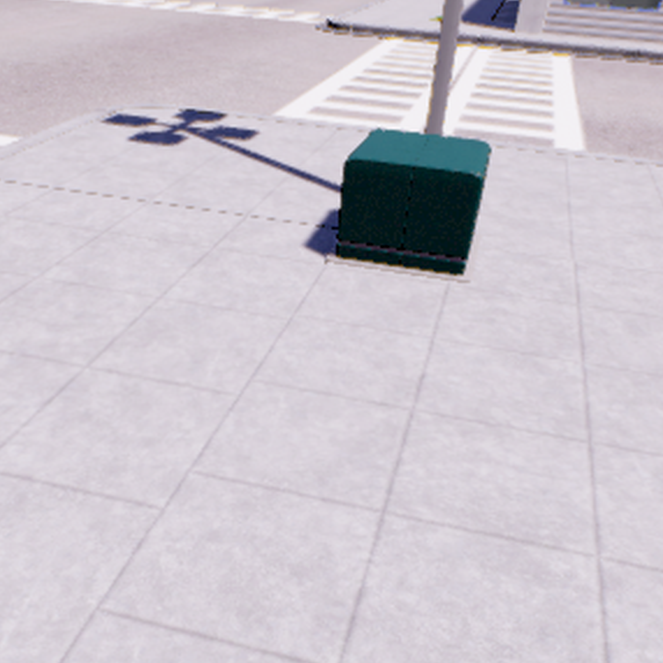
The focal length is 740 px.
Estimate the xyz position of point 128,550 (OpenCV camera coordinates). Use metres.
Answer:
(-1.13, 1.21, 3.88)

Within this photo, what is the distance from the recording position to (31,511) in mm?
4111

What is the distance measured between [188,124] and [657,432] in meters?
9.98

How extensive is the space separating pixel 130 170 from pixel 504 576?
8.29 meters

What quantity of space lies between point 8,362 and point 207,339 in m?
1.58

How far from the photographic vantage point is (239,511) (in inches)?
167

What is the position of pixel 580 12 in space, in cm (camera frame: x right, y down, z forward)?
(837, -1034, 2890)

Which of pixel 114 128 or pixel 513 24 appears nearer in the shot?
pixel 114 128

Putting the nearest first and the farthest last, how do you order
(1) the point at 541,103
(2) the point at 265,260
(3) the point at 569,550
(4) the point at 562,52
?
(3) the point at 569,550 < (2) the point at 265,260 < (1) the point at 541,103 < (4) the point at 562,52

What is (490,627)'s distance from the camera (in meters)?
3.59

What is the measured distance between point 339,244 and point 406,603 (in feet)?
16.0

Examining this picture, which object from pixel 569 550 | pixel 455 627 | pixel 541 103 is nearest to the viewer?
pixel 455 627

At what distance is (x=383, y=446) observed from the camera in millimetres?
5009

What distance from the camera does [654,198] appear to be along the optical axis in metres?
11.1

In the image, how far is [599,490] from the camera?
15.6ft

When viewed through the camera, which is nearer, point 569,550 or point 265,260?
point 569,550

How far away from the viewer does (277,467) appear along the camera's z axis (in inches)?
185

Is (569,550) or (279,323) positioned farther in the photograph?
(279,323)

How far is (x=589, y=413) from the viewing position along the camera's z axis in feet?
18.5

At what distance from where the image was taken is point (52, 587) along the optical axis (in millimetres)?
3581

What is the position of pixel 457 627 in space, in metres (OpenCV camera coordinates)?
(0.64, 1.50, 3.57)

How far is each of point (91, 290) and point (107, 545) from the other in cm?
356

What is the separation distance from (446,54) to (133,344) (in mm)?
4770
